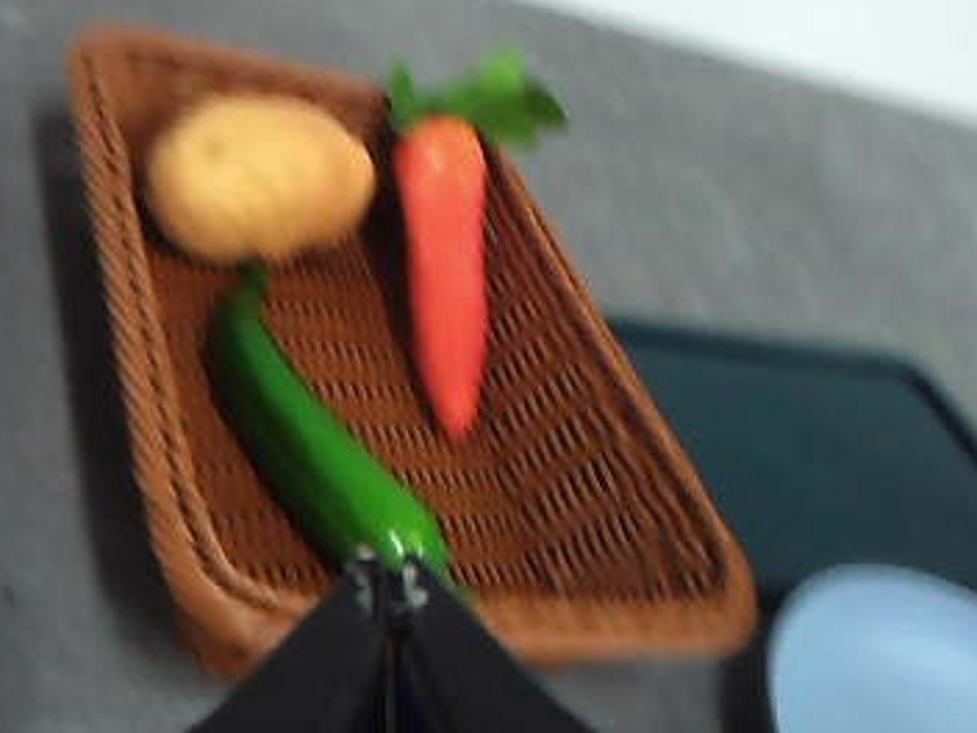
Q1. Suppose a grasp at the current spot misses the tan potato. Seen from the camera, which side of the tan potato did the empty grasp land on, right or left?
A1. right

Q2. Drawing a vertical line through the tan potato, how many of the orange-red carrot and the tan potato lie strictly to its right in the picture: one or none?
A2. one

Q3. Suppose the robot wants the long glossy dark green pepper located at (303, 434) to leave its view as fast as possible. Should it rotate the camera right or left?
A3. right

